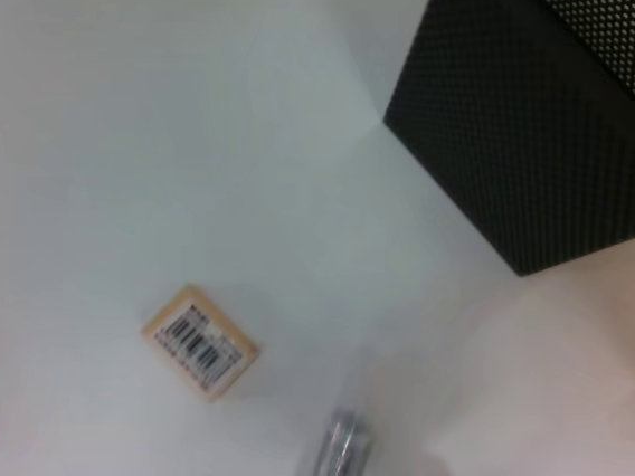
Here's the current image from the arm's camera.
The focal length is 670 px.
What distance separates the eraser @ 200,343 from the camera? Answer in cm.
Looks like 21.3 centimeters.

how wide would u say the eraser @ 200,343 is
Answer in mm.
Best guess: 23 millimeters.

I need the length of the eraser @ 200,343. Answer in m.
Around 0.032 meters long.

